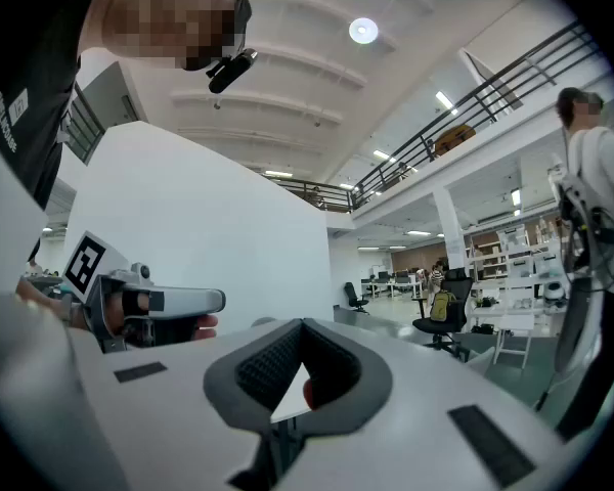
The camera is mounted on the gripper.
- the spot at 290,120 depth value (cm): 424
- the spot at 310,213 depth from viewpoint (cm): 205
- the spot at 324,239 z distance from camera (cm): 205
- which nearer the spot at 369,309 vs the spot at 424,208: spot at 424,208
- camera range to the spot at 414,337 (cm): 201
